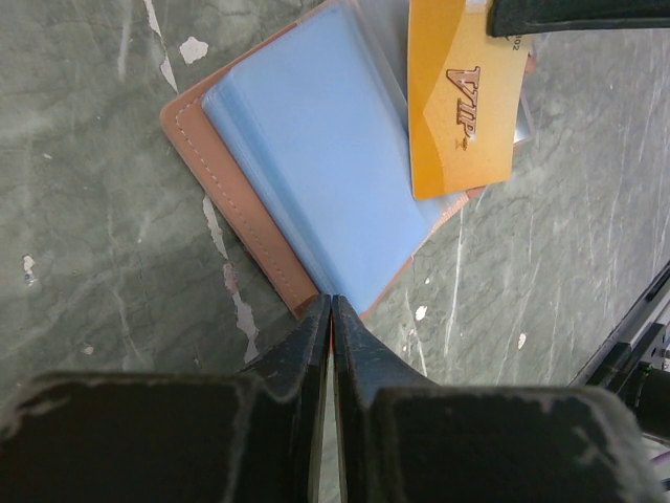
The distance between the lens and the orange-gold card seen at (x=461, y=115) is 167 mm.
The distance between the lens and the surface at (x=65, y=140) is 101 mm.
The distance between the lens and the surface at (x=281, y=314) is 146 mm.
The distance between the lens and the surface at (x=566, y=39) is 264 mm.
The distance between the lens and the surface at (x=305, y=168) is 133 mm.
The distance between the lens and the surface at (x=441, y=468) is 30 mm.
